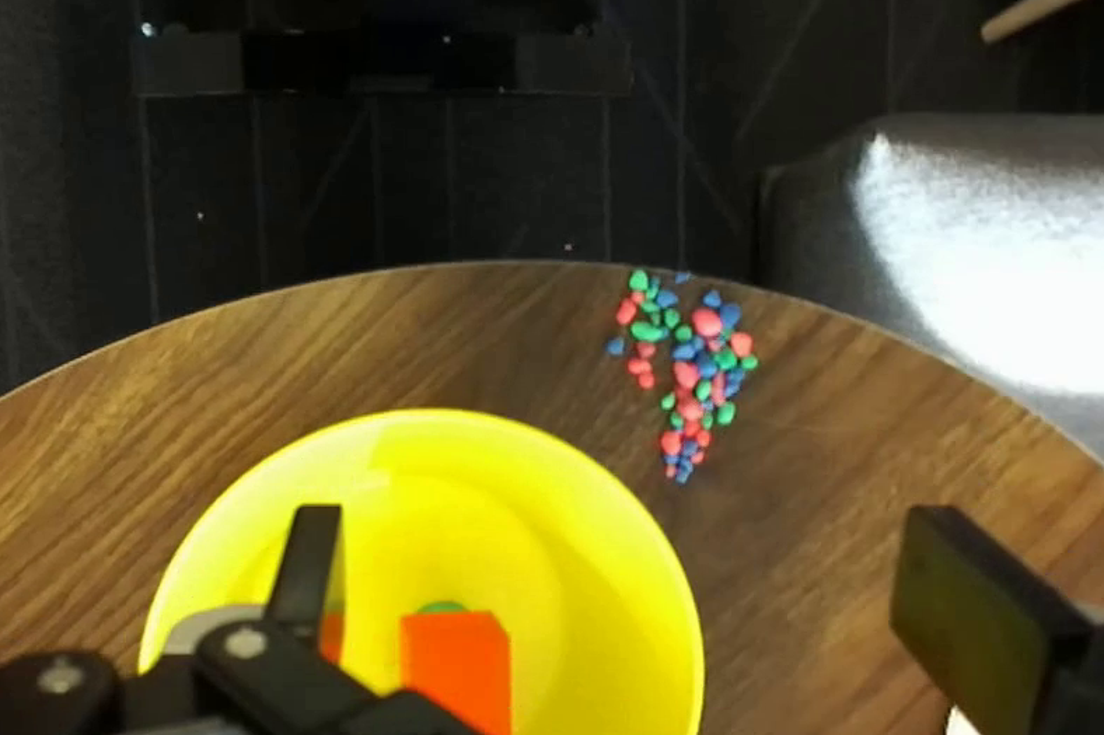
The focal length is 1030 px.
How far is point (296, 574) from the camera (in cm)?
13.3
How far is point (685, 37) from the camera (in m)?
1.37
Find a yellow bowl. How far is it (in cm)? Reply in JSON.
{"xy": [495, 525], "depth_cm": 37.5}
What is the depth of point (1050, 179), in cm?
108.1
